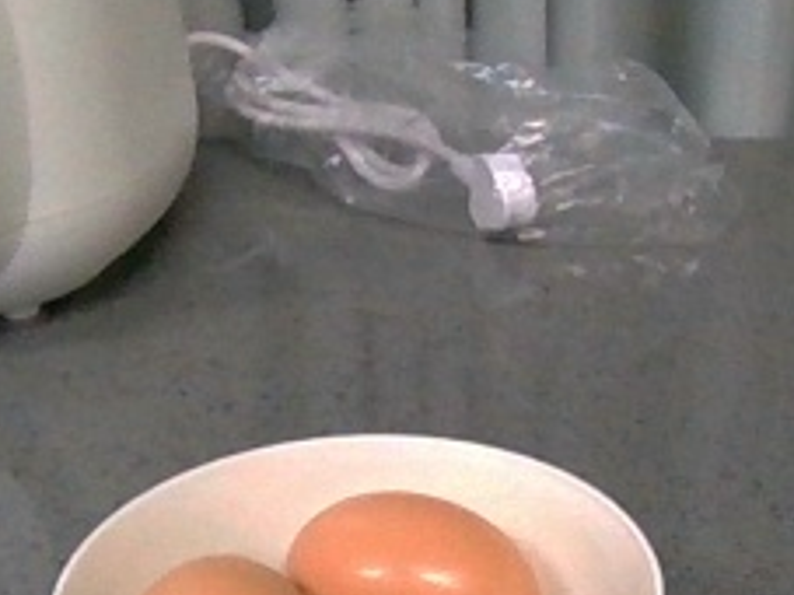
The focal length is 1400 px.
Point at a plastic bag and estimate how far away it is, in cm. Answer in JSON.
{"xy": [372, 99], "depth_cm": 62.6}
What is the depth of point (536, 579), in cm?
30.3
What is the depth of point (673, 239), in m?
0.573
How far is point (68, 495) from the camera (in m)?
0.397
